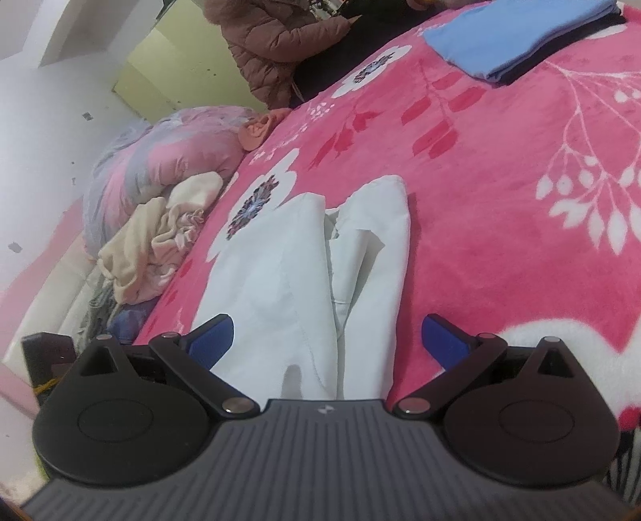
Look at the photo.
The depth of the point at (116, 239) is 66 cm.
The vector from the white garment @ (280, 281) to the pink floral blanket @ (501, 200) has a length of 16 cm.
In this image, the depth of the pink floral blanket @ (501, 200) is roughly 16 cm.
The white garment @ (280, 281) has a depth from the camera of 21 cm.
